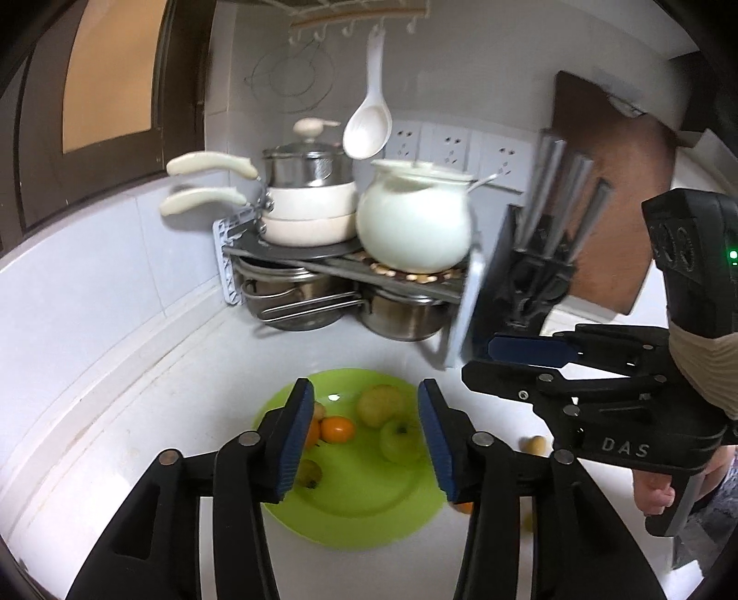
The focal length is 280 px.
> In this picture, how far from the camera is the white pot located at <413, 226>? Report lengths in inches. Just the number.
11.6
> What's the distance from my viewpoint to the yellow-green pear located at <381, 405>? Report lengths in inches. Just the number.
11.1
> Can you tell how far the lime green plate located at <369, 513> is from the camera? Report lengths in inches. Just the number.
8.5
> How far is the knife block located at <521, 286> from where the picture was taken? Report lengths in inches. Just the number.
11.6
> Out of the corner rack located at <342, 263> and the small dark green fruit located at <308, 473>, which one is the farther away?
corner rack
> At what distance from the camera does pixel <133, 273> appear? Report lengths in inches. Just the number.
11.6
